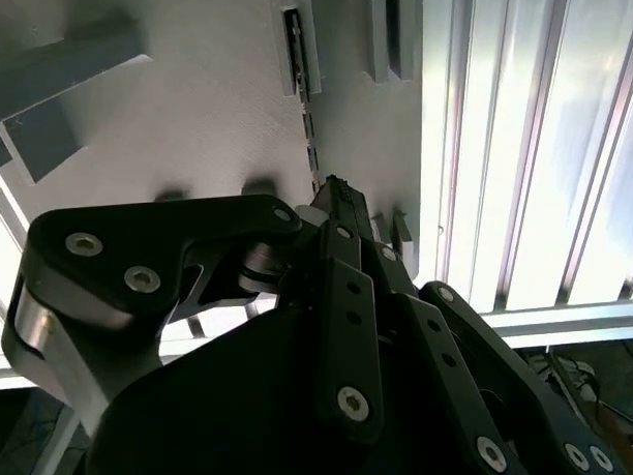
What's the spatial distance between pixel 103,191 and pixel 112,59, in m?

Roughly 0.082 m.

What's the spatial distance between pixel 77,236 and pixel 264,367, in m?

Roughly 0.044 m.

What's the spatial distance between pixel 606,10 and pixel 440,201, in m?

Roughly 0.106 m.

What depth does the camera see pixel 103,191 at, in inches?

Roughly 8.1 in.

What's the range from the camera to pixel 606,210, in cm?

Roughly 22.4 cm.

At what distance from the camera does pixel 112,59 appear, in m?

Roughly 0.143 m.

